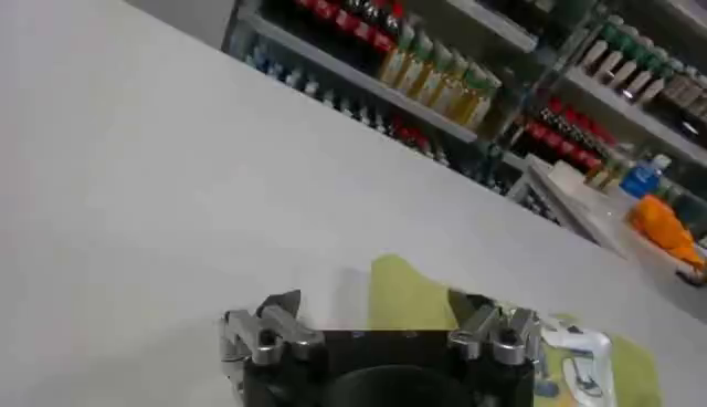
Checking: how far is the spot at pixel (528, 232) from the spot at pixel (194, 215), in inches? 20.4 in
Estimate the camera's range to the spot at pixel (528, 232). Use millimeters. 593 mm
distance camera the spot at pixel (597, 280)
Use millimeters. 574 mm
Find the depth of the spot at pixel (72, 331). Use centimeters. 16.9 cm
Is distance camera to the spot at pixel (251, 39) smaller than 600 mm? no
